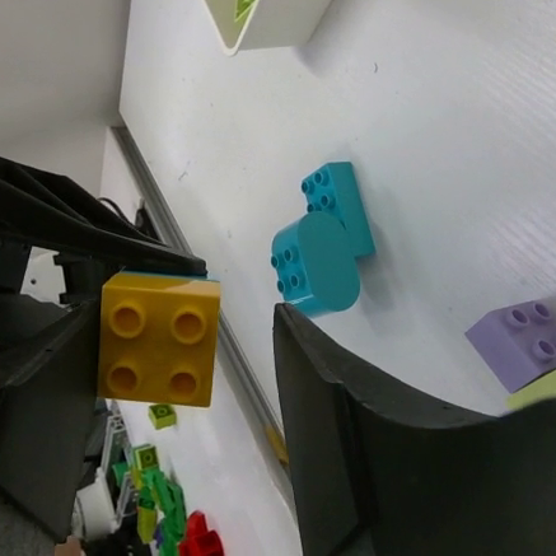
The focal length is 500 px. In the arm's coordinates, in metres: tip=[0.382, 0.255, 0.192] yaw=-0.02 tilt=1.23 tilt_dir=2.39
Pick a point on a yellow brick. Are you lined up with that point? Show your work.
Yellow brick: at (159, 319)
Going straight down, the gripper lands at: (547, 258)
Gap right in the image ≈ 0.012 m, ignoring height (the point only appears left of the landing spot because of the viewpoint)
Gap up in the image ≈ 0.002 m
Image right, in the arm's axes = (cos(yaw), sin(yaw)) = (cos(-0.02), sin(-0.02)) = (1.000, -0.020)
Image up, in the arm's axes = (-sin(yaw), cos(yaw)) = (0.020, 1.000)
Move = gap right × image right + gap up × image up = 0.012 × (1.000, -0.020) + 0.002 × (0.020, 1.000) = (0.012, 0.002) m
Goal = tip + move = (0.382, 0.255) + (0.012, 0.002) = (0.394, 0.257) m
Distance to move = √(0.012² + 0.002²) = 0.012 m
Lined up (within 0.02 m)? 0.012 < 0.02, so yes
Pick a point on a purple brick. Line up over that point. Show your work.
Purple brick: at (521, 340)
Going straight down, the gripper lands at: (547, 258)
Gap right in the image ≈ 0.009 m, ignoring height (the point only appears left of the landing spot because of the viewpoint)
Gap up in the image ≈ -0.032 m
Image right, in the arm's axes = (cos(yaw), sin(yaw)) = (cos(-0.02), sin(-0.02)) = (1.000, -0.020)
Image up, in the arm's axes = (-sin(yaw), cos(yaw)) = (0.020, 1.000)
Move = gap right × image right + gap up × image up = 0.009 × (1.000, -0.020) + (-0.032) × (0.020, 1.000) = (0.008, -0.032) m
Goal = tip + move = (0.382, 0.255) + (0.008, -0.032) = (0.390, 0.223) m
Distance to move = √(0.008² + (-0.032)²) = 0.033 m
Already lined up (within 0.02 m)? 0.033 ≥ 0.02, so no
